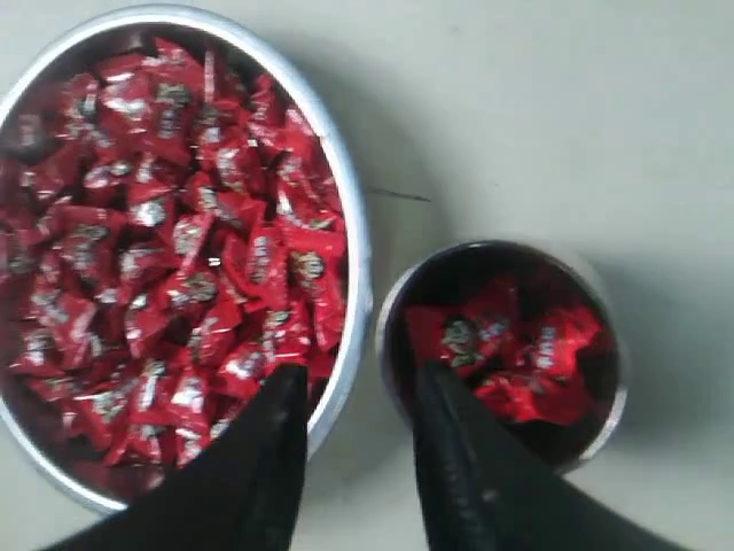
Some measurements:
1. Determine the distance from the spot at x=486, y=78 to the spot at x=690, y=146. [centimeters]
Around 8.0 centimeters, point to point.
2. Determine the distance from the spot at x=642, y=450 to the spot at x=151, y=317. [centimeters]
Around 21.8 centimeters, point to point.
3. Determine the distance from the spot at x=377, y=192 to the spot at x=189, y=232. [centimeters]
Around 9.0 centimeters, point to point.
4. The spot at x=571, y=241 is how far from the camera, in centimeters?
Close to 21.9 centimeters.
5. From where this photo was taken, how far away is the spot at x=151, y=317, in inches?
10.8 inches, roughly.
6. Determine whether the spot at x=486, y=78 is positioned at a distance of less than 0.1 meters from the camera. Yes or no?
no
